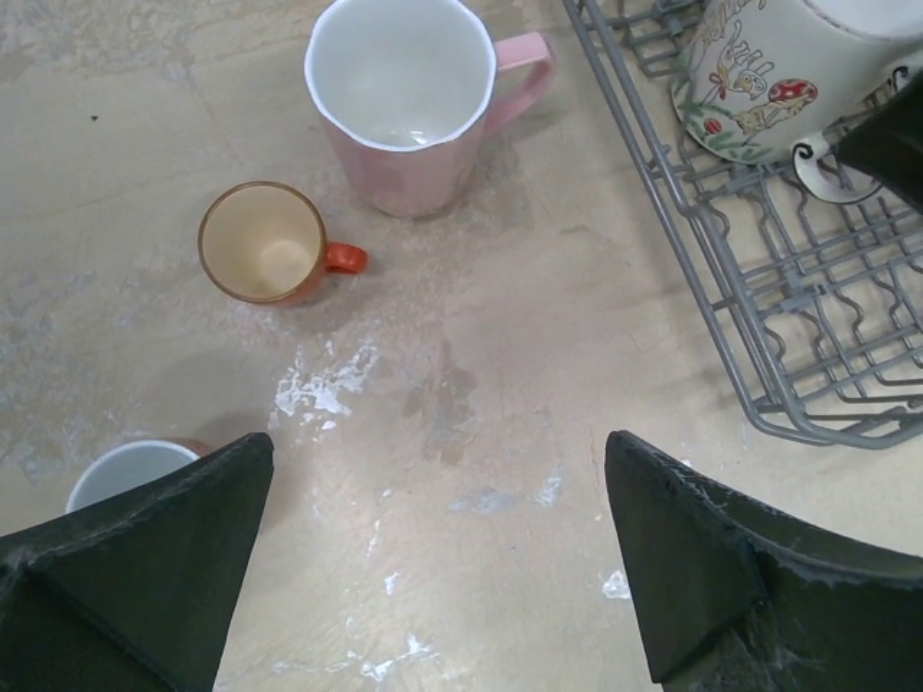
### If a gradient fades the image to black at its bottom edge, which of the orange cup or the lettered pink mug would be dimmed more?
the orange cup

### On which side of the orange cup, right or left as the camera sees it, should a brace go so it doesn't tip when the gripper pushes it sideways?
left

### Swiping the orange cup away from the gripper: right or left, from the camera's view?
left

